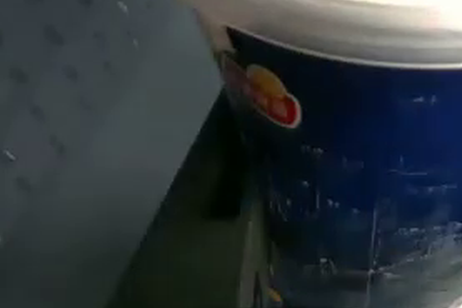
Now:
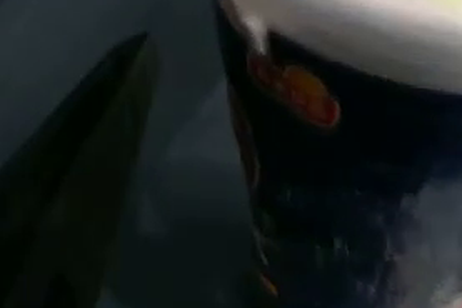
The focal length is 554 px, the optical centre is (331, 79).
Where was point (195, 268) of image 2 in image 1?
out of view
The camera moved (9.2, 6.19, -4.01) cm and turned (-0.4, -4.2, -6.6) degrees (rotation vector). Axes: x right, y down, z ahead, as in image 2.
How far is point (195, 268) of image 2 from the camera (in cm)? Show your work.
Same point in image 1: out of view, so can't triangulate
Depth: about 23.7 cm
